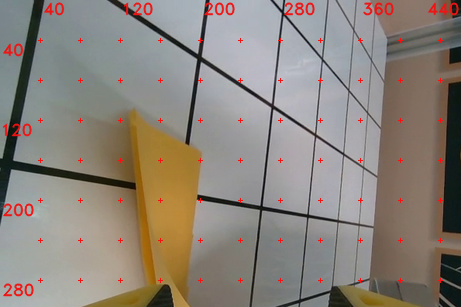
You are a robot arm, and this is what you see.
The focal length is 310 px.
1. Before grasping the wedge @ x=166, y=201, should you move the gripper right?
No
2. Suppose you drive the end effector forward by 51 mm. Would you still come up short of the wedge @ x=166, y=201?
Yes
